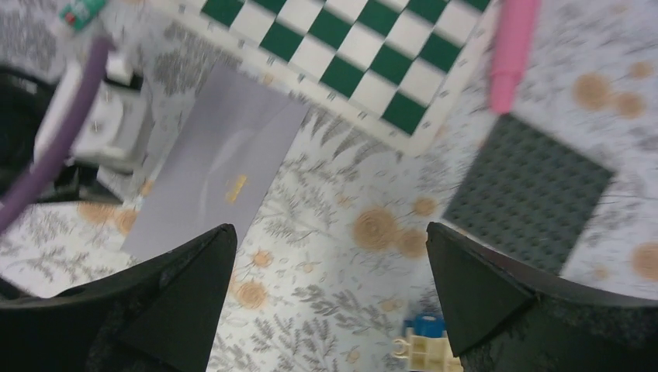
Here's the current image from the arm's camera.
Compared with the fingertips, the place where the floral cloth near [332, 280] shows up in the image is lower.
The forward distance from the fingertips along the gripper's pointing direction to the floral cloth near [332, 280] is 2.6 in.
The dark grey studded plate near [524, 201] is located 10.4 in from the end effector's fingertips.
